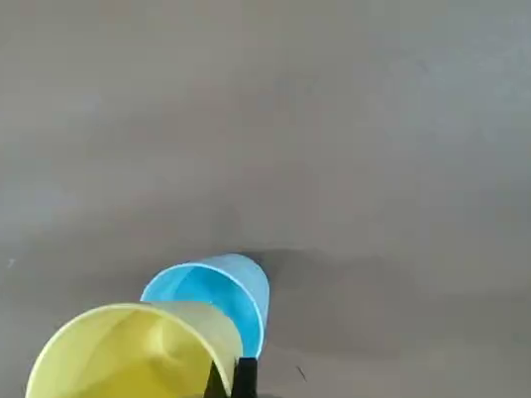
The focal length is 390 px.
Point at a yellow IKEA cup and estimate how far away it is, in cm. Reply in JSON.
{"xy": [140, 356], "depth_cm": 19.1}
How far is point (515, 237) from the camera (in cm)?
25.7
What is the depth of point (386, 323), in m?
0.284
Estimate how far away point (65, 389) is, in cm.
15.5
